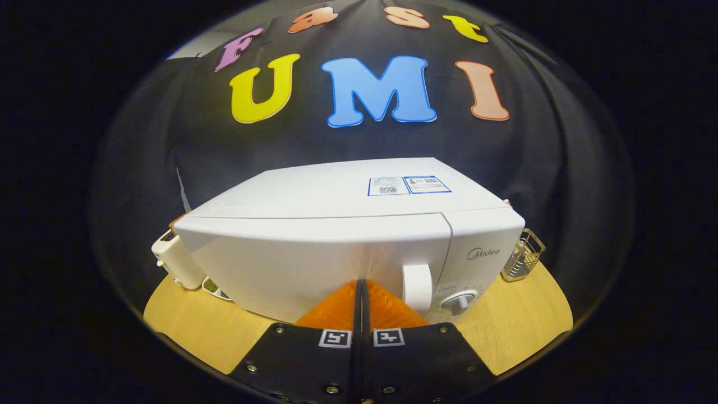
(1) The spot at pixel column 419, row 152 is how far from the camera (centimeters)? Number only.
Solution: 50.7
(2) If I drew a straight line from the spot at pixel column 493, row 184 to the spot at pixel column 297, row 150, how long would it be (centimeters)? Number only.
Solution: 66.4
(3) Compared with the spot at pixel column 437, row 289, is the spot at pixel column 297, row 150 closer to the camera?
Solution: No.
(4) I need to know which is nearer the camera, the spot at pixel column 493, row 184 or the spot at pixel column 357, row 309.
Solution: spot at pixel column 357, row 309
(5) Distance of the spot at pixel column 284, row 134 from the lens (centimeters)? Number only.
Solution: 50.6
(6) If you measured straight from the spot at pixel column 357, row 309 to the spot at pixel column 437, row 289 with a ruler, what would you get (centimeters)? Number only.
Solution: 8.2
